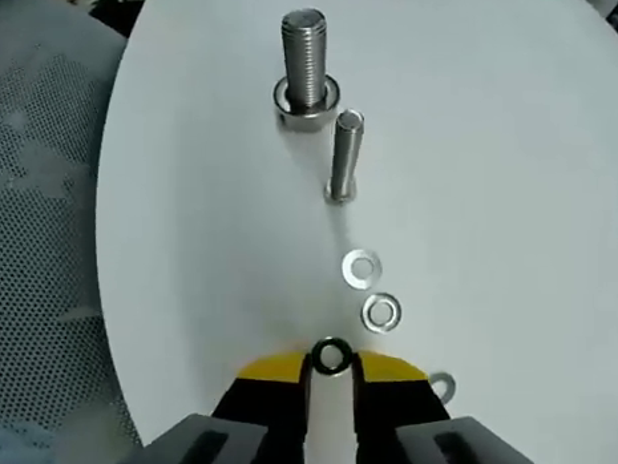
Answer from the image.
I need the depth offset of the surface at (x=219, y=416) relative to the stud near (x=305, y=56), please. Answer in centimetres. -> -4.1
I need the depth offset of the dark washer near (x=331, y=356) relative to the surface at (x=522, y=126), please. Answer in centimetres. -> -3.2
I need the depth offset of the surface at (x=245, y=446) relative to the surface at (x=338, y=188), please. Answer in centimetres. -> -8.2
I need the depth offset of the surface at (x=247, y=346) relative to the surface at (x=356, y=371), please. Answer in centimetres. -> 3.3
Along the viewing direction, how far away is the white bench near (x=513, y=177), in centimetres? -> 14.8
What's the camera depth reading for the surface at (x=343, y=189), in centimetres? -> 13.5
